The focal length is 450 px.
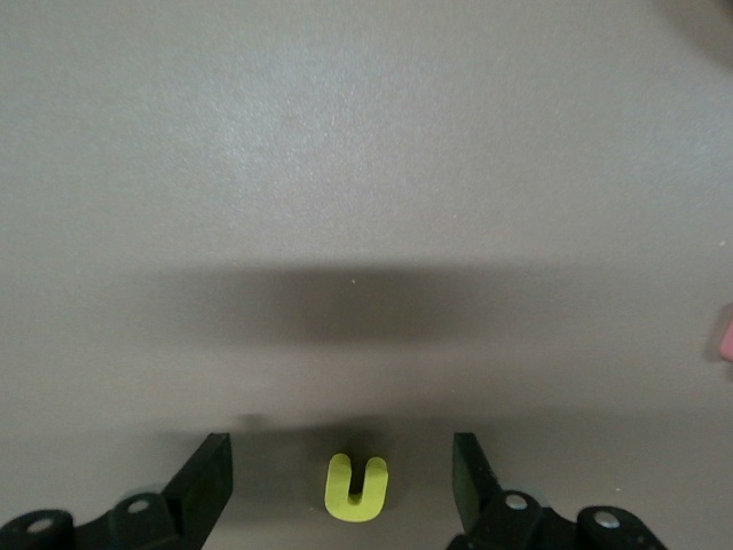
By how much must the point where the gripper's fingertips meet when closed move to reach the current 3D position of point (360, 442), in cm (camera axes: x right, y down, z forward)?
(0.6, 0.3, 1.2)

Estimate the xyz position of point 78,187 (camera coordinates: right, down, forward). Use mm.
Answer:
(-104, -33, 157)

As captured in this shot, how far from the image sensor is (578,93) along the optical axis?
0.539 feet

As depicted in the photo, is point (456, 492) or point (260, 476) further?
point (260, 476)

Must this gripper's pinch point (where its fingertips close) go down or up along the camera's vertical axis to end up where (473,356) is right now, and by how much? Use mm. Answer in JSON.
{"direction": "up", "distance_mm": 32}

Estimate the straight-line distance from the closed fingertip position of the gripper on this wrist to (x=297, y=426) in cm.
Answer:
2.1

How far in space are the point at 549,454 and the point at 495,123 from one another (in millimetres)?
135

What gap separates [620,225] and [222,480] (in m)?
0.173

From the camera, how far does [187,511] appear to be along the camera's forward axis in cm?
11.8

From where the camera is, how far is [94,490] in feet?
0.564

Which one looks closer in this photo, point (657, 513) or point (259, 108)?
point (259, 108)

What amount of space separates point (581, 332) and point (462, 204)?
71 millimetres

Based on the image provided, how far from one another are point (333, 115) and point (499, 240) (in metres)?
0.077

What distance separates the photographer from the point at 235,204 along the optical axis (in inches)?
6.34

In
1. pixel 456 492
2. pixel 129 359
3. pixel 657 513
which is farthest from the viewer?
pixel 657 513

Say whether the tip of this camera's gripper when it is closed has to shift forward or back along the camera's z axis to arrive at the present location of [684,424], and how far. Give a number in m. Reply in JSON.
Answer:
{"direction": "forward", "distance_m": 0.022}

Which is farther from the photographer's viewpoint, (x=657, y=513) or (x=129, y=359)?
(x=657, y=513)

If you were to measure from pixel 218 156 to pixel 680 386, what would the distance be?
0.676 ft

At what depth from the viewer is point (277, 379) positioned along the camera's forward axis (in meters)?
0.171

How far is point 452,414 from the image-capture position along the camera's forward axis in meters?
0.178

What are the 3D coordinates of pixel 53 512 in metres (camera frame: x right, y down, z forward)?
(-0.075, 0.055, 0.105)

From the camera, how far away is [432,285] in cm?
17.0

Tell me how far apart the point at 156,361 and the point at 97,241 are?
0.160 feet

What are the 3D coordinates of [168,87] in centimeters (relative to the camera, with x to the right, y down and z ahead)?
(-7.1, -6.8, 15.4)

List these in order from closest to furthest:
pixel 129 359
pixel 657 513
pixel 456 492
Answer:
pixel 456 492 → pixel 129 359 → pixel 657 513

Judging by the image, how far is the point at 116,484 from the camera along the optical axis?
6.78 inches

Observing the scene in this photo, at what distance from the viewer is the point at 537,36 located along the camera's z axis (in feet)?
0.527
